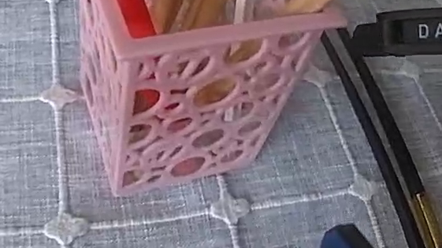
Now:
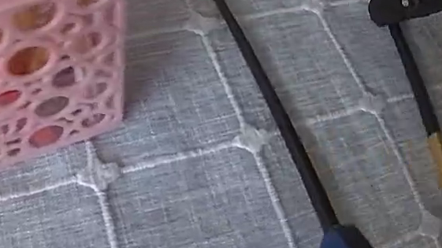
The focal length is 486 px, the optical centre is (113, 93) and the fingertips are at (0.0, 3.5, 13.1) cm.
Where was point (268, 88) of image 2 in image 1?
[378, 143]
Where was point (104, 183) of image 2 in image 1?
[235, 218]
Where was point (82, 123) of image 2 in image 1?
[222, 157]
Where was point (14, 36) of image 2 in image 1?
[216, 67]
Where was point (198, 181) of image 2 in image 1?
[318, 223]
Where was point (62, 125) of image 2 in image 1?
[206, 157]
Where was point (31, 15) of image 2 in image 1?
[239, 49]
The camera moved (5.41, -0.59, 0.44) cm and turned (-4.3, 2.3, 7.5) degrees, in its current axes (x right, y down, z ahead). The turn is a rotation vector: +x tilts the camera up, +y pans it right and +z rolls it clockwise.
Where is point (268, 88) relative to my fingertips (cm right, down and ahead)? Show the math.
Same point in image 1: (378, 143)
Lens distortion: too large to triangulate
Depth ≈ 22.5 cm
Right of the camera ≈ 7.5 cm
Down from the camera ≈ -0.2 cm
Offset = (right, down, depth) - fingertips = (7.5, -0.2, 22.5) - (0.0, 3.5, 13.1) = (7.5, -3.7, 9.4) cm
Would the fingertips close on that exact spot? no
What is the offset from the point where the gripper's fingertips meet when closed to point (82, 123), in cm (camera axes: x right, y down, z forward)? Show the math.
Same point in image 1: (222, 157)
Lens distortion: small
With the camera's turn undone = (222, 157) rotated by (4.3, -2.3, -7.5) degrees = (206, 107)
Parallax in x = 206 - 82 = 124 px
Pixels from centre = 206 - 113 = 93 px
Depth = (focal length · move right - pixels from centre · move ahead) / parallax = (486 · 5.41 - 93 · 0.44) / 124 = (2629.26 - 40.92) / 124 = 2588.34 / 124 = 20.9 cm
Right of the camera = (x - centre x) · depth / focal length = (82 - 113) · 20.9 / 486 = -1.3 cm
Down from the camera = (y - centre y) · depth / focal length = (123 - 93) · 20.9 / 486 = 1.3 cm
Offset = (right, down, depth) - fingertips = (-1.3, 1.3, 20.9) - (0.0, 3.5, 13.1) = (-1.3, -2.2, 7.8) cm
Would the fingertips close on that exact spot? no
